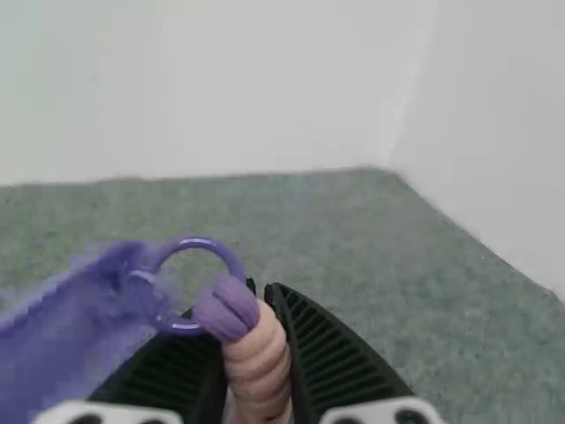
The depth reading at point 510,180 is 49 centimetres.
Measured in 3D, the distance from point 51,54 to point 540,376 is 54 centimetres.
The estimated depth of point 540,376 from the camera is 34 centimetres.
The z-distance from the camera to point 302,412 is 8 centimetres.
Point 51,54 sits 39 centimetres from the camera.
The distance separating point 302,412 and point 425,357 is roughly 28 centimetres.
